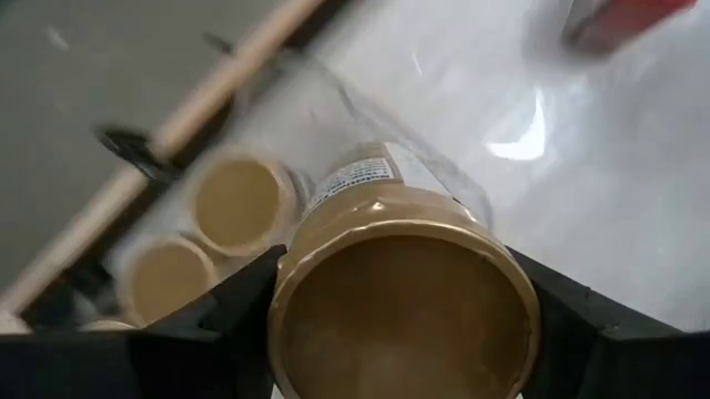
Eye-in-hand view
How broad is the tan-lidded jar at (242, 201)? I'd estimate 2.4 inches.
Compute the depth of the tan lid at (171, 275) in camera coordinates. Roughly 8.2 inches from the viewpoint.
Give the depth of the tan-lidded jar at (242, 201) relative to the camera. Its depth is about 8.1 inches.
